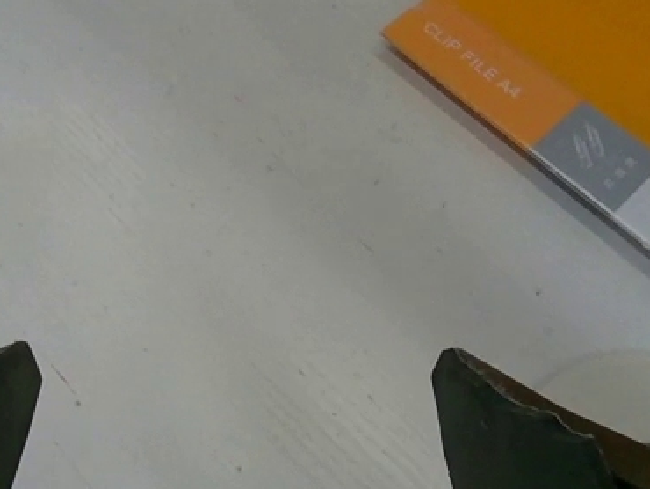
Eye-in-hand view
Query: For the orange notebook @ 635,32 to be deleted by the crop, which half of the frame should be trimmed off, right or left?
Result: right
Query: Does a rightward nudge carry the orange notebook @ 635,32 away from the centre or toward the centre of the image?
Result: away from the centre
